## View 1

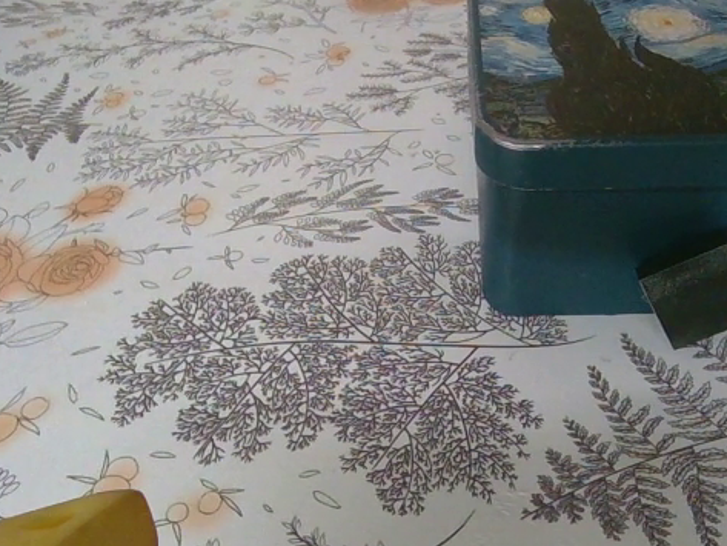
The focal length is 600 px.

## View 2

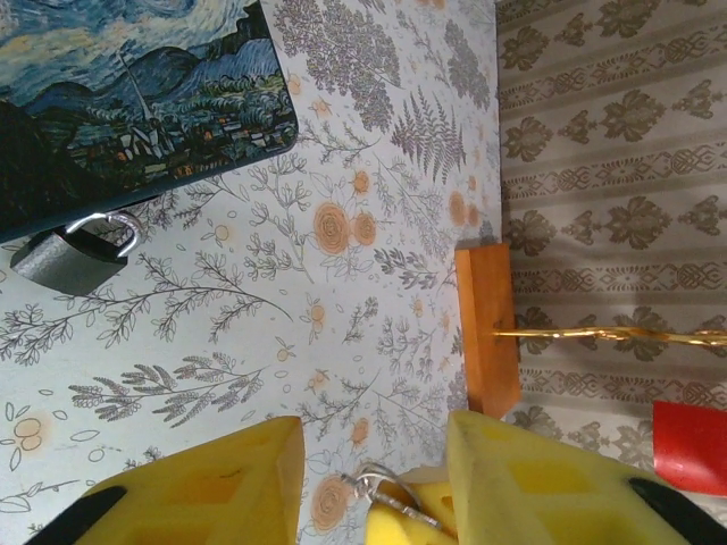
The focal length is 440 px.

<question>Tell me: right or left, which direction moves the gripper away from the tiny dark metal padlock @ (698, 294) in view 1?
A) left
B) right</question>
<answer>A</answer>
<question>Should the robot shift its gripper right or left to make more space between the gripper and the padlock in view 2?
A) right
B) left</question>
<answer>A</answer>
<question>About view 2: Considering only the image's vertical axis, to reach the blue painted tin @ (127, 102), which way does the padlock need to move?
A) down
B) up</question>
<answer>B</answer>
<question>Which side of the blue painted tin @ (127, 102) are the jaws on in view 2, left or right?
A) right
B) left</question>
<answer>A</answer>
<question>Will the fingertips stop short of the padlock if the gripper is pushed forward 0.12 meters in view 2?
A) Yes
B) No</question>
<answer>B</answer>
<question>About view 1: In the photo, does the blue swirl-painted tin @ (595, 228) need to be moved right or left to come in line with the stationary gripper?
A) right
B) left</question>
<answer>B</answer>
